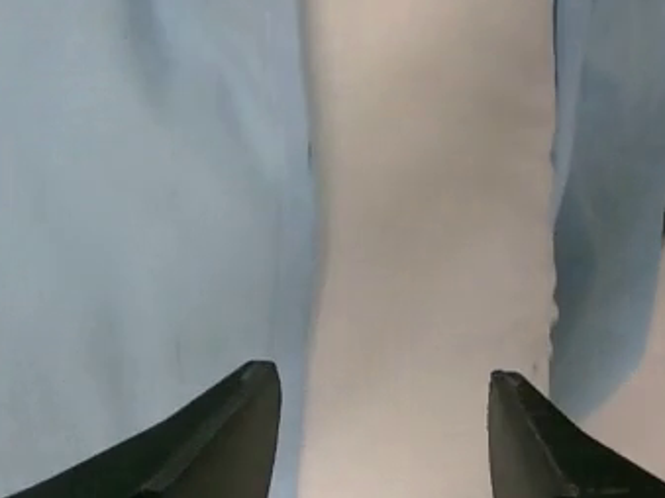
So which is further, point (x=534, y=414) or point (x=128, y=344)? Point (x=128, y=344)
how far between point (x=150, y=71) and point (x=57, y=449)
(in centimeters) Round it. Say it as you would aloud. Twenty centimetres
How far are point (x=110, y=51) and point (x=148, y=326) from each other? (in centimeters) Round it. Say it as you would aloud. Fourteen centimetres
